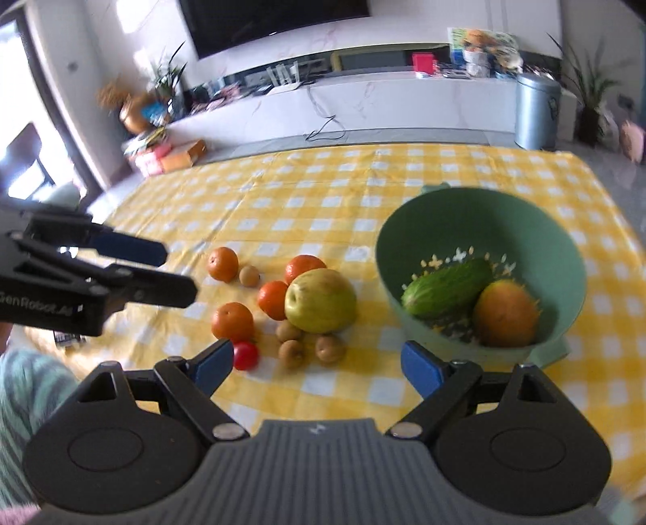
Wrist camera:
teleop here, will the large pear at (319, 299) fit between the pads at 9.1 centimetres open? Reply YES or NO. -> YES
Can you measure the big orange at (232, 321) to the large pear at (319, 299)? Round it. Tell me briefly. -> About 10 centimetres, straight-line.
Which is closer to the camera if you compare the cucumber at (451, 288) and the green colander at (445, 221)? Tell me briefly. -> The cucumber, it seems.
